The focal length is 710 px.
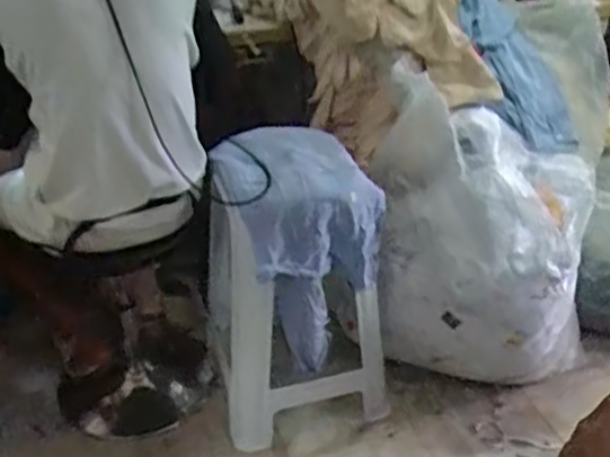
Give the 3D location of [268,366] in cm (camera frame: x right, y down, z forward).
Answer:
(-8.0, 30.8, 159.5)

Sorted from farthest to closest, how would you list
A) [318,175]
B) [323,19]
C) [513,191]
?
1. [323,19]
2. [513,191]
3. [318,175]

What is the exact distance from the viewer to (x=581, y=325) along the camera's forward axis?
1.894 meters

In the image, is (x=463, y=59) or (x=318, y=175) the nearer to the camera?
(x=318, y=175)

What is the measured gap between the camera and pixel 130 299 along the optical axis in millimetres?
1740

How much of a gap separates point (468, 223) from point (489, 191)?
8.7 centimetres

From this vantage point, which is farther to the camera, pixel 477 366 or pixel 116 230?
pixel 477 366

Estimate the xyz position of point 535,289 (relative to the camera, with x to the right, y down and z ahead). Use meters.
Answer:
(0.545, 0.146, 1.677)

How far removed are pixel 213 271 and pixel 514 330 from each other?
29.78 inches

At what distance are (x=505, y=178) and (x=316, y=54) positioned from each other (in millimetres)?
599

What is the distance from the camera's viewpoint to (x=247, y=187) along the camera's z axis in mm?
1496

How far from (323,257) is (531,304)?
0.571 m

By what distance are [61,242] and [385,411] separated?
2.765 ft

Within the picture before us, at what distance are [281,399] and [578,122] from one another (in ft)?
3.402

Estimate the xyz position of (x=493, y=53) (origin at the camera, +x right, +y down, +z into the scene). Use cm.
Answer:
(49.0, -45.6, 184.5)

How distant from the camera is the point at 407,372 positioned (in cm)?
171.5

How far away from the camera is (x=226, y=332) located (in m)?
1.791

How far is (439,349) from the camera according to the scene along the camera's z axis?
1711mm

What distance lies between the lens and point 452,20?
1786 mm

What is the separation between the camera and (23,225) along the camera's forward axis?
1.436 m

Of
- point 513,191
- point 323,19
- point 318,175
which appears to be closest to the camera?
point 318,175

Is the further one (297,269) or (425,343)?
(425,343)

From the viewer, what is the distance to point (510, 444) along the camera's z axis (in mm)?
1674
